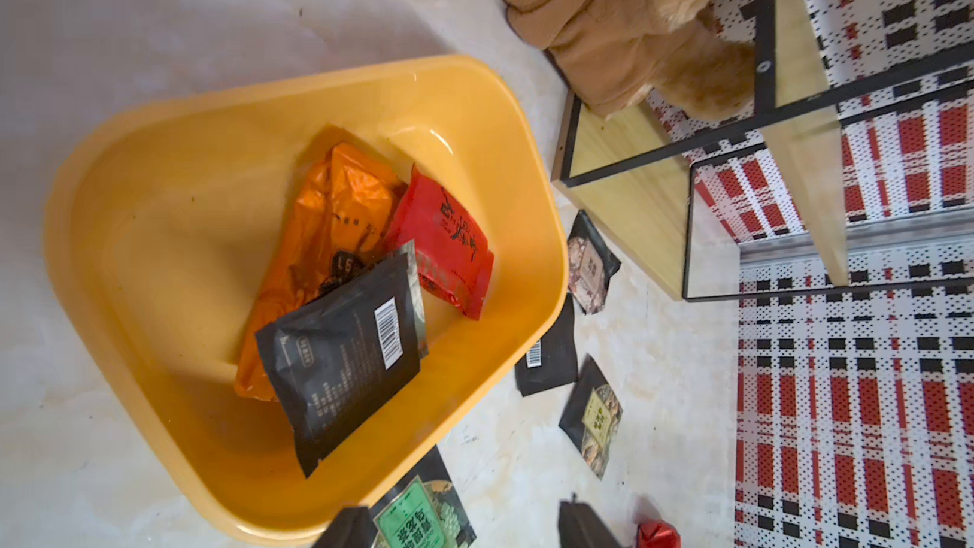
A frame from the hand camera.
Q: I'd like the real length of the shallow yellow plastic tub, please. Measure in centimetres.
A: Estimated 24 cm.
